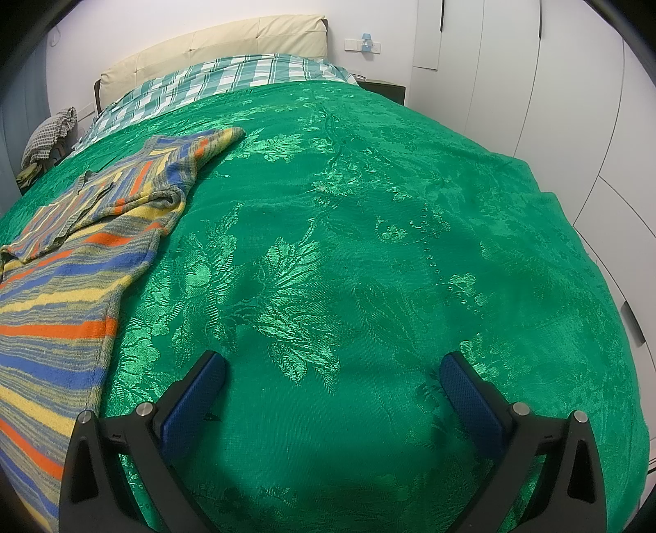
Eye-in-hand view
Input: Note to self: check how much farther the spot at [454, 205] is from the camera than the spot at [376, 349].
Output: approx. 3.0in
